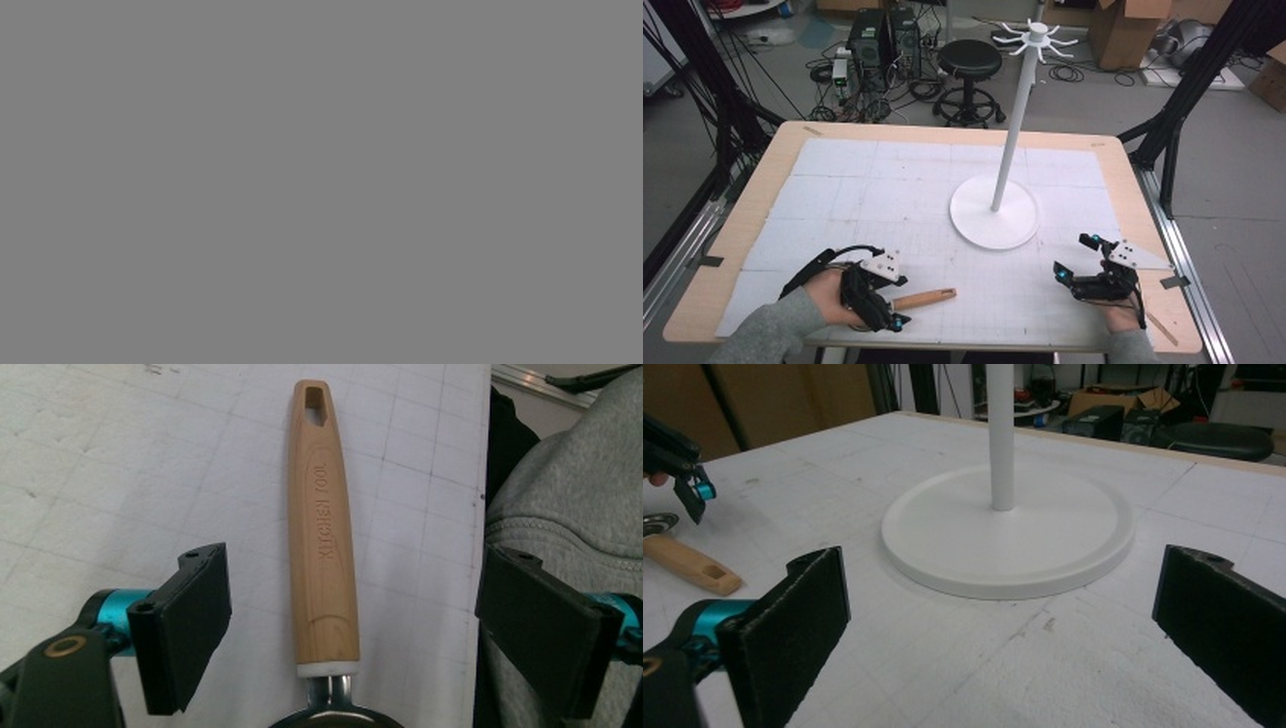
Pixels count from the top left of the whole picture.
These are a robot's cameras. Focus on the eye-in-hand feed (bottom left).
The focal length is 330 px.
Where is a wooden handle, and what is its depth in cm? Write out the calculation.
Position in the image: (322, 524)
Edge pixels: (288, 529), (349, 526)
Apparent size = √((349 − 288)² + (529 − 526)²) = 61 px
Real size ≈ 2.2 cm
Depth = focal length × real size / apparent size = 330 × 2.2 / 61 = 11.9 cm
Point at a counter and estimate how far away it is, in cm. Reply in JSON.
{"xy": [97, 455], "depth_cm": 13.1}
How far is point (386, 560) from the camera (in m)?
0.136
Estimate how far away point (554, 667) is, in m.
0.070
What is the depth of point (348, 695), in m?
0.105
